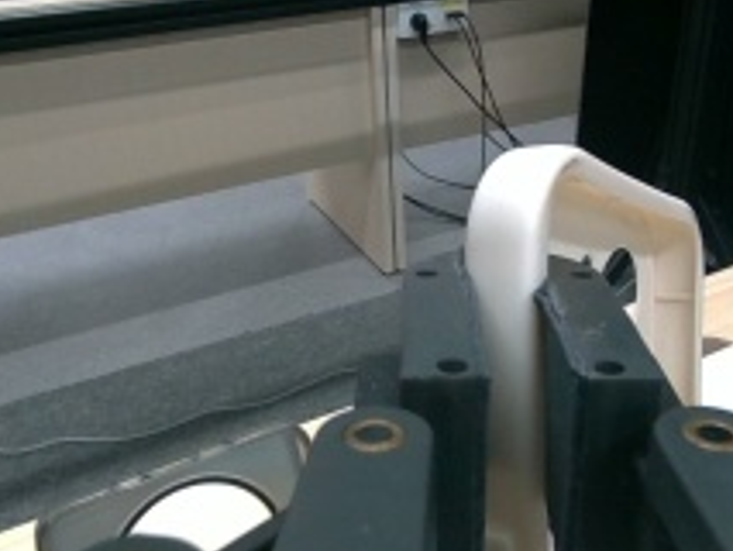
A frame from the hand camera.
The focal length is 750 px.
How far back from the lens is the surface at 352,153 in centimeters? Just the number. 174
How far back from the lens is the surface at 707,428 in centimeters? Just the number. 7
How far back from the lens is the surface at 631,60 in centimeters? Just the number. 141
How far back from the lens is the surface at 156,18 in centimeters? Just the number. 97
